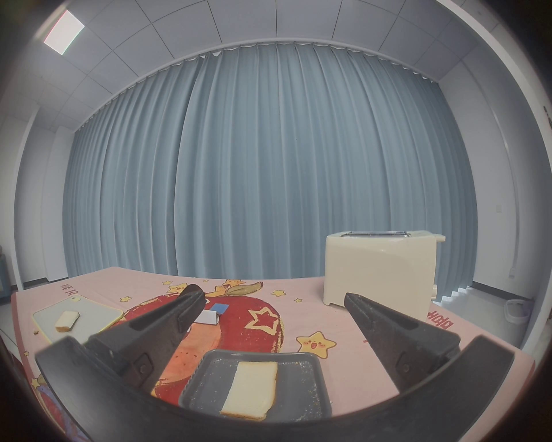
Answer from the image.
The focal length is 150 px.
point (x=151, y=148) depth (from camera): 1.021 m
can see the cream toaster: True
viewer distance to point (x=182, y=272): 0.966 m
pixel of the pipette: Not found
